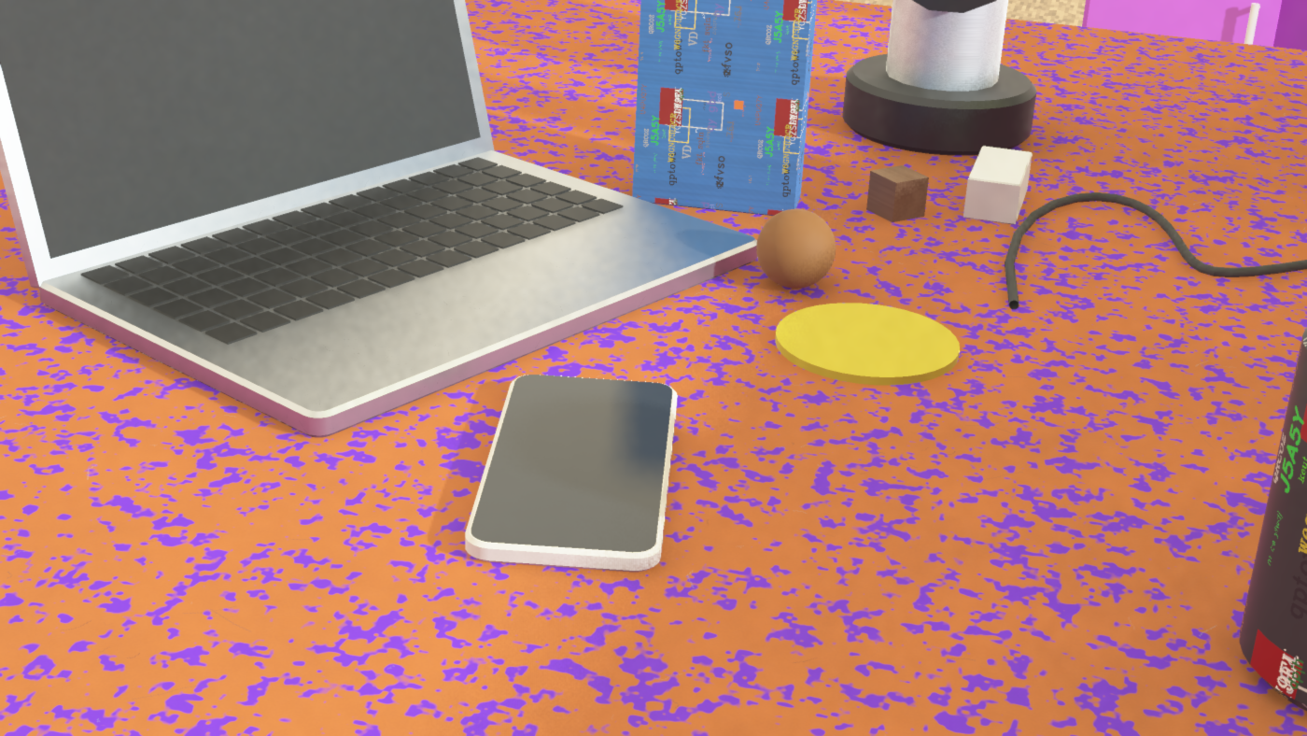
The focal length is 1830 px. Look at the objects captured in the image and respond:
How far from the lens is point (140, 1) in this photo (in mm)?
889

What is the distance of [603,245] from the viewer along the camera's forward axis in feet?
3.060

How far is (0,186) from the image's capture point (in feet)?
3.299

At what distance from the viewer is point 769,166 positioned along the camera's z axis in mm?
1008

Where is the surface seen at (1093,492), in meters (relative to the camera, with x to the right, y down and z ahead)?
(0.178, 0.050, 0.738)

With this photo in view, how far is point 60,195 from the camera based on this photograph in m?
0.860

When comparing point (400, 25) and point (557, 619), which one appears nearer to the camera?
point (557, 619)

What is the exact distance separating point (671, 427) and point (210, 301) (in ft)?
0.767

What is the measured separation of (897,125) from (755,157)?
0.162m

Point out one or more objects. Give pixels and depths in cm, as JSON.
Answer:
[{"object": "laptop", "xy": [308, 201], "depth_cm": 96.8}]

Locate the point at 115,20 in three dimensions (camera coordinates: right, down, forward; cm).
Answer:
(-25.9, -16.7, 87.9)

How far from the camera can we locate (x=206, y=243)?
907 millimetres

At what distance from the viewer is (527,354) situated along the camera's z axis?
835 millimetres

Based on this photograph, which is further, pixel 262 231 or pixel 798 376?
pixel 262 231

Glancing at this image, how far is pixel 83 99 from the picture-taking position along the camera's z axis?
868mm

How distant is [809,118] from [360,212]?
0.359 metres

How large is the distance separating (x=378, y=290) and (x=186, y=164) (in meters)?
0.132

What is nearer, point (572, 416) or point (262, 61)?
point (572, 416)
